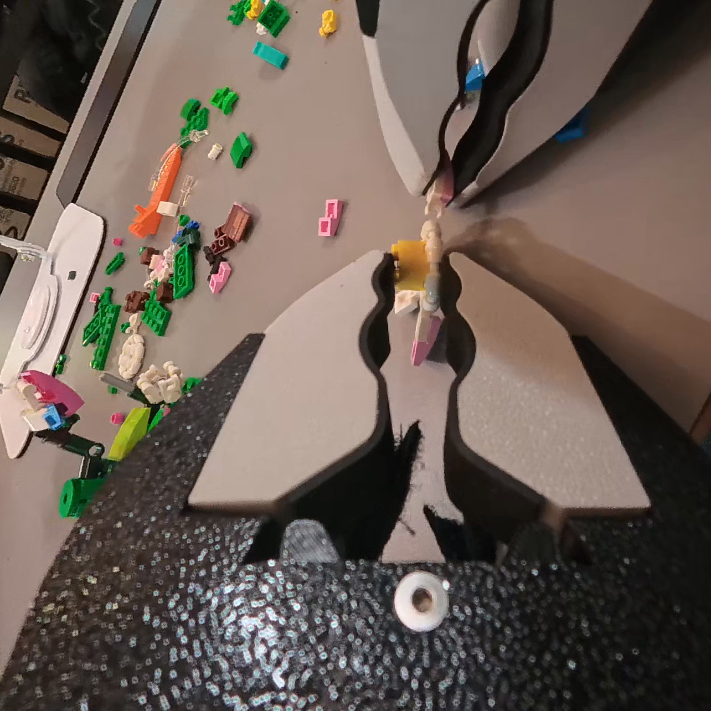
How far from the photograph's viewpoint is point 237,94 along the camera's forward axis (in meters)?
0.283

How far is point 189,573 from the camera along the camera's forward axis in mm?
63

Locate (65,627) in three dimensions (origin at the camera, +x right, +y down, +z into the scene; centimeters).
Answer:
(-3.2, 2.9, 6.1)

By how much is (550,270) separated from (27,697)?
0.409 feet

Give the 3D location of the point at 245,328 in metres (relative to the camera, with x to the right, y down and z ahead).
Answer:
(-0.052, -0.016, 0.231)

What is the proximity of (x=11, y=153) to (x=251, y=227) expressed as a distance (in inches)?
78.11

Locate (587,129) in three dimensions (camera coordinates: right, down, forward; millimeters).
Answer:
(69, -67, 116)

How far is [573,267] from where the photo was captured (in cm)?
11.6

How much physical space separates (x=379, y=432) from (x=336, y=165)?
160mm

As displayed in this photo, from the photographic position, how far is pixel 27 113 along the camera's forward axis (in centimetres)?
313.6

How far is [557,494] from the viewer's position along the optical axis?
65 millimetres

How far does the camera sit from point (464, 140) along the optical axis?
0.126 m

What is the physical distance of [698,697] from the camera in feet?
0.145

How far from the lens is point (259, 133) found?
254 mm

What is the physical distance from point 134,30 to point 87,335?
369mm

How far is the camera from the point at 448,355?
4.30 inches
